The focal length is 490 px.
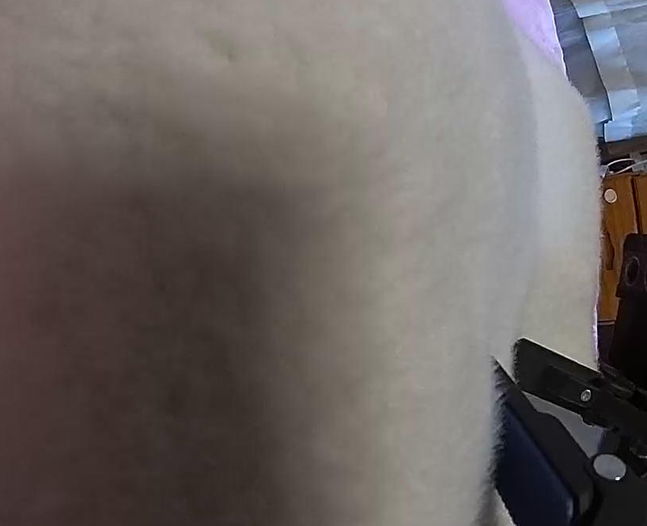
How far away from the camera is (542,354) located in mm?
177

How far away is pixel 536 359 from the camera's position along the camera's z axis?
0.176 metres

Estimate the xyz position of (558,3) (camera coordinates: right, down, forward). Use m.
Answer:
(0.556, -0.559, 0.896)

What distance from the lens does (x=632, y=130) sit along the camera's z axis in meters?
0.944

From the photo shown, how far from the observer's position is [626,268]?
25.3 centimetres

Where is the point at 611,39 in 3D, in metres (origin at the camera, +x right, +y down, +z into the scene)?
(0.642, -0.452, 0.836)

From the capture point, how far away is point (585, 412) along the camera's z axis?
0.546 ft

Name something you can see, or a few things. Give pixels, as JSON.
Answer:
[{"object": "folded cream fleece garment", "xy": [216, 129]}]

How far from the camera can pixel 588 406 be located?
16.4 centimetres

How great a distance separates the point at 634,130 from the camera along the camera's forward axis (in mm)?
944

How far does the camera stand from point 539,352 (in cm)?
17.7

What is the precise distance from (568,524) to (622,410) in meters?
0.114
